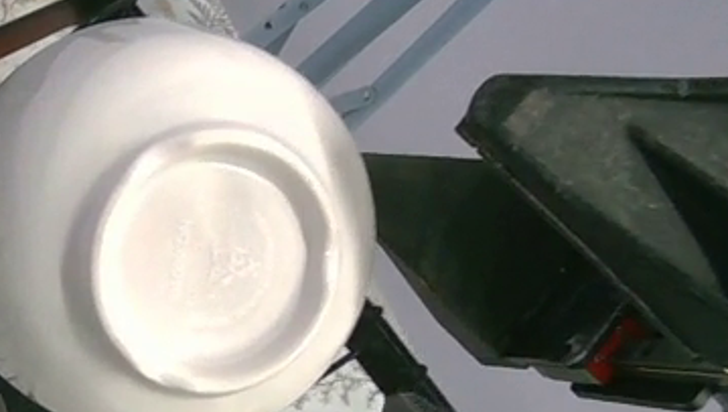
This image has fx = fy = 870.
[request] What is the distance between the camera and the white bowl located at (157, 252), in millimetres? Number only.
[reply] 181
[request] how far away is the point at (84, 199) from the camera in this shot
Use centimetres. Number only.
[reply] 17.5
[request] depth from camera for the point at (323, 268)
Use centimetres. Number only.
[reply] 19.9
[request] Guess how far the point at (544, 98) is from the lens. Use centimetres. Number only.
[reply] 18.7
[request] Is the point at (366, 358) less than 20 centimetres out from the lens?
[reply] No.
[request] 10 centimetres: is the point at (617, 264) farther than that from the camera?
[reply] Yes.
